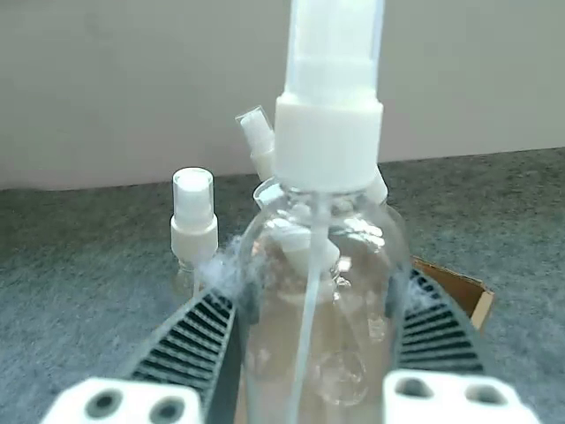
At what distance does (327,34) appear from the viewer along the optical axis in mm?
75

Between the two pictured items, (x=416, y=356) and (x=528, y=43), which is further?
(x=528, y=43)

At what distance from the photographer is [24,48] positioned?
398 millimetres

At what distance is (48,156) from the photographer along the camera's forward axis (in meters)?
0.478

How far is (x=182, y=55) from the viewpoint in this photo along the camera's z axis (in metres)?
0.381

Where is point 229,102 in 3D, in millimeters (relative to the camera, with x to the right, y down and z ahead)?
(-53, -111, 404)

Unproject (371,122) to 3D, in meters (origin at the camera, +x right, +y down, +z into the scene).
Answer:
(0.018, -0.018, 0.082)

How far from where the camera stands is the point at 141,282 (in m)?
0.344

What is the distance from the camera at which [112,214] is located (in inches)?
17.20

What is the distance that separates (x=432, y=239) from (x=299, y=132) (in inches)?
10.59

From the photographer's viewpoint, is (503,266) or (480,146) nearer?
(503,266)

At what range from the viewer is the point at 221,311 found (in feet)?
0.344

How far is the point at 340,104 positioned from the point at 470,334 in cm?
5.8

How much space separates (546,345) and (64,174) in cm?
51.0

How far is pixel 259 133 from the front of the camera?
0.742ft

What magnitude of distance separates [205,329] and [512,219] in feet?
0.997

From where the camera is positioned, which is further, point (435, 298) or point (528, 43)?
point (528, 43)
